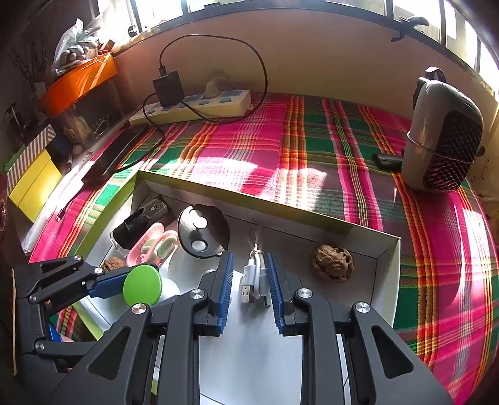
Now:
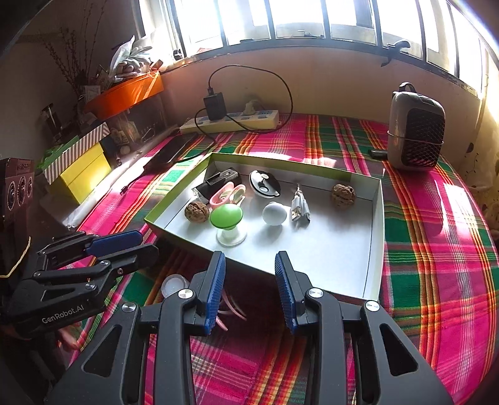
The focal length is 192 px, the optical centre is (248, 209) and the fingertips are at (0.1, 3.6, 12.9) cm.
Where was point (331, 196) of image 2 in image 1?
[311, 262]
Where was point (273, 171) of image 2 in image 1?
[220, 205]
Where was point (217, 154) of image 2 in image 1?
[144, 172]
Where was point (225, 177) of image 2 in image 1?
[149, 215]
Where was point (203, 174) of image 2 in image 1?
[128, 204]
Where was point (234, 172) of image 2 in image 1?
[162, 206]
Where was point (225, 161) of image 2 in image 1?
[158, 183]
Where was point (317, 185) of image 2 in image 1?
[293, 232]
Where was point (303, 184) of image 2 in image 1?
[270, 227]
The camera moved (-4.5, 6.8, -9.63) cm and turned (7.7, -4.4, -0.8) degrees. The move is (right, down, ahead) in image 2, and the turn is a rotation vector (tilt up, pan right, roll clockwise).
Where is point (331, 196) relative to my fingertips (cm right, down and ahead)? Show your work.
In image 1: (311, 262)
Lens distortion: small
Corrected for the turn = (311, 262) rotated by (-7.7, 4.4, 0.8) degrees = (330, 294)
Shift in y = 294 - 196 = 98 px
Pixels from centre = 294 - 209 = 85 px
Depth = (focal length * move down - pixels from centre * move ahead) / shift = (192 * 6.8 - 85 * (-9.63)) / 98 = (1305.6 - (-818.55)) / 98 = 2124.15 / 98 = 21.7 cm
Right of the camera ≈ 10.0 cm
Down from the camera ≈ -1.6 cm
From the fingertips = (right, down, depth) - fingertips = (10.0, -1.6, 21.7) - (0.1, 3.6, 12.9) = (9.9, -5.2, 8.8) cm
Between the fingers? no
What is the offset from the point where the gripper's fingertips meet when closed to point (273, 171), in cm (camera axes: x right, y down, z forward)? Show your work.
In image 1: (220, 205)
Lens distortion: small
Corrected for the turn = (220, 205) rotated by (-7.7, 4.4, 0.8) degrees = (235, 231)
Shift in y = 231 - 171 = 60 px
Pixels from centre = 231 - 209 = 22 px
Depth = (focal length * move down - pixels from centre * move ahead) / shift = (192 * 6.8 - 22 * (-9.63)) / 60 = (1305.6 - (-211.86)) / 60 = 1517.46 / 60 = 25.3 cm
Right of the camera = (x - centre x) * depth / focal length = (273 - 248) * 25.3 / 192 = 3.3 cm
Down from the camera = (y - centre y) * depth / focal length = (171 - 209) * 25.3 / 192 = -5.0 cm
From the fingertips = (right, down, depth) - fingertips = (3.3, -5.0, 25.3) - (0.1, 3.6, 12.9) = (3.2, -8.6, 12.4) cm
Between the fingers? no
